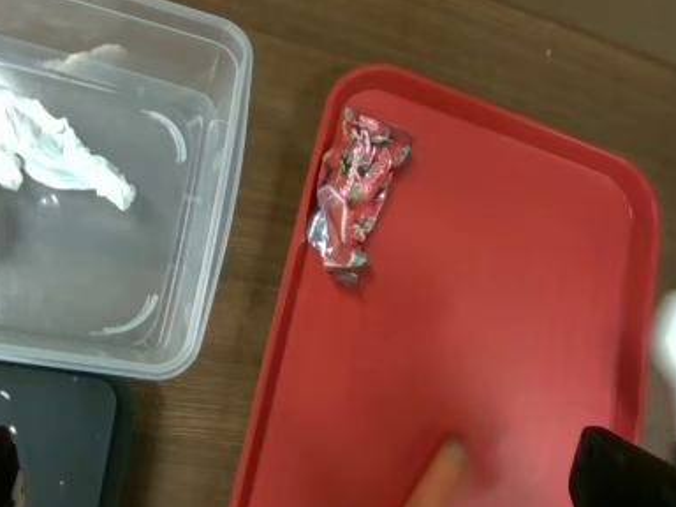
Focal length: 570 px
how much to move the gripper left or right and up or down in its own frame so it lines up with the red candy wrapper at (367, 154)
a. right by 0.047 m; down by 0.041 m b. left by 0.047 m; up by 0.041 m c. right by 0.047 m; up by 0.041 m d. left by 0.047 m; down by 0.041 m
a
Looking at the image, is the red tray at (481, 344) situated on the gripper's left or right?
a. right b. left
a
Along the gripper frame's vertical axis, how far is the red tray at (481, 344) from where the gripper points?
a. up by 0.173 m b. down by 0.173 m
b
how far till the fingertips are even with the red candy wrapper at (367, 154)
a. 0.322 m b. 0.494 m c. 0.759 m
a
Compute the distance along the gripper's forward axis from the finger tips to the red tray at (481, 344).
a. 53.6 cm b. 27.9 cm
b
